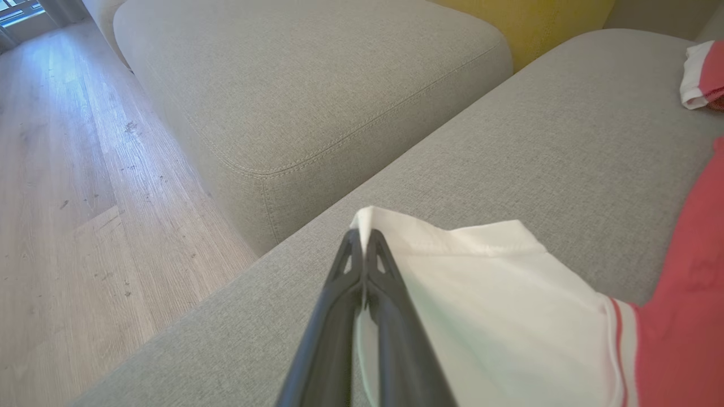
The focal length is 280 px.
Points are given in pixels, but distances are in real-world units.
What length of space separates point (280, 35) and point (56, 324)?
0.801m

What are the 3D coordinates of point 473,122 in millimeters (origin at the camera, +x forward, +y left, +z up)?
(296, -121, 101)

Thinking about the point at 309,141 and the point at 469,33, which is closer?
the point at 309,141

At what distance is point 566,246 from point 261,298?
0.218m

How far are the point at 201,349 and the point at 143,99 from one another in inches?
54.57

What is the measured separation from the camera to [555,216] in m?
0.200

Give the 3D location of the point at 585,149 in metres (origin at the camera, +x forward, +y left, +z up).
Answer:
(0.237, -0.197, 0.058)

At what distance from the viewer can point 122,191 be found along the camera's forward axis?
82.3 cm

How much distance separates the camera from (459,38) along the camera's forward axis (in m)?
0.448

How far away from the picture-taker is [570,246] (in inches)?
7.29

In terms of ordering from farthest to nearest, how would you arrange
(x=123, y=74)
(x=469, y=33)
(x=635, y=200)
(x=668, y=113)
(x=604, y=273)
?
(x=123, y=74), (x=469, y=33), (x=668, y=113), (x=635, y=200), (x=604, y=273)

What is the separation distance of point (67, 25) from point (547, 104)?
3.341 m

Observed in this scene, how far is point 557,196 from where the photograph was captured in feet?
0.691

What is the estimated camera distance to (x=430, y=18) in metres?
0.492

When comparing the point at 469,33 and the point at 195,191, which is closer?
the point at 469,33

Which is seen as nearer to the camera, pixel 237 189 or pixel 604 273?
pixel 604 273

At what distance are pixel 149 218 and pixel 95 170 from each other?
0.378 m

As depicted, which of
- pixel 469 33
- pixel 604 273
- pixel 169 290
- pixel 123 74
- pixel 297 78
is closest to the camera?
pixel 604 273

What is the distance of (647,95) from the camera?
27.7 cm

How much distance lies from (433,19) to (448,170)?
1.309 ft

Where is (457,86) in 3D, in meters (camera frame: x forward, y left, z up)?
(0.424, -0.148, 0.200)

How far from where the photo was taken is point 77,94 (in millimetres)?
1256

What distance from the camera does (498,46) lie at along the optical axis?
1.558 ft
